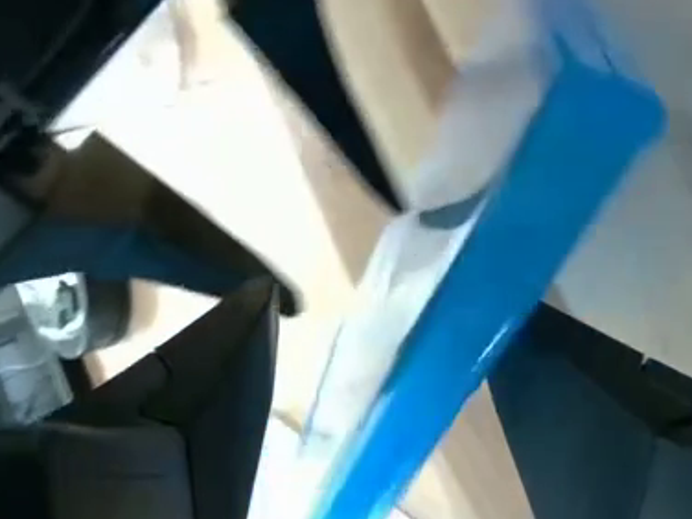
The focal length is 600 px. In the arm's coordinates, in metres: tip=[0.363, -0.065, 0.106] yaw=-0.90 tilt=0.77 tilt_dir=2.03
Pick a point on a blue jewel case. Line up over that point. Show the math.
Blue jewel case: at (481, 295)
Where the gripper would land: (596, 222)
Offset right in the picture ~ 0.024 m (measured in the arm's xy plane; from this camera angle, the point appears left of the landing spot)
Offset up in the picture ~ 0.011 m (measured in the arm's xy plane; from this camera angle, the point appears below the landing spot)
Picture right, in the arm's axes = (cos(yaw), sin(yaw)) = (cos(-0.90), sin(-0.90)) = (0.622, -0.783)
Picture up, in the arm's axes = (-sin(yaw), cos(yaw)) = (0.783, 0.622)
Move = offset right * picture right + offset up * picture up = 0.024 * (0.622, -0.783) + 0.011 * (0.783, 0.622) = (0.024, -0.012) m
Goal = tip + move = (0.363, -0.065) + (0.024, -0.012) = (0.387, -0.077) m
Distance to move = sqrt(0.024**2 + (-0.012)**2) = 0.027 m
Already lined up (within 0.02 m)? 0.027 >= 0.02, so no
